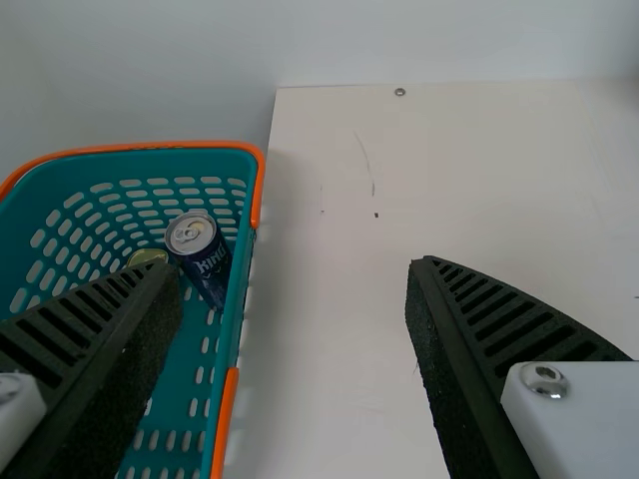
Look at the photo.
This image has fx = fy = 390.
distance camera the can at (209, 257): 40 cm
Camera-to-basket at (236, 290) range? 31 cm
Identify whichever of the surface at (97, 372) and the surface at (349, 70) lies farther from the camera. The surface at (349, 70)
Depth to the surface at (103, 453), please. 8 cm
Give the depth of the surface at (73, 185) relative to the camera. 45 cm
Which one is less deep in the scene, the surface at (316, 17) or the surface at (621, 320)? The surface at (621, 320)
